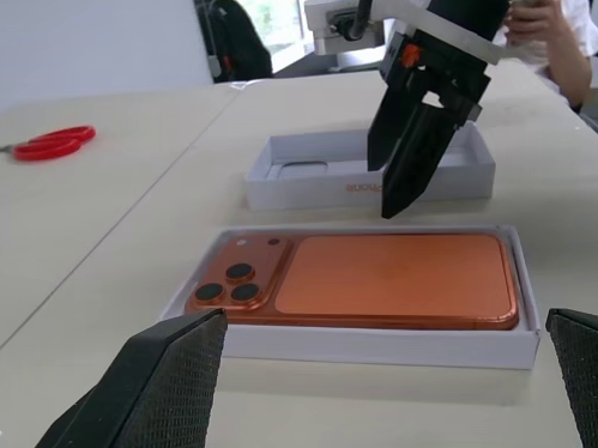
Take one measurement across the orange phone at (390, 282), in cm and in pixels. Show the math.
Physical size ~ 15.9 cm
Opposite edges: (199, 282), (514, 282)
Apparent size = 514 - 199 = 315 px
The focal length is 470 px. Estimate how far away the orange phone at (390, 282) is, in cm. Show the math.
Distance from the camera = focal length * physical size / apparent size = 470 * 15.9 / 315 = 23.7 cm
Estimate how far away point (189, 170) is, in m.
0.441
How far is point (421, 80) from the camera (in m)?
0.269
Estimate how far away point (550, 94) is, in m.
0.544
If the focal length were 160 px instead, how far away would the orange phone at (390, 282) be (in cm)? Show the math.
Distance from the camera = focal length * physical size / apparent size = 160 * 15.9 / 315 = 8.1 cm
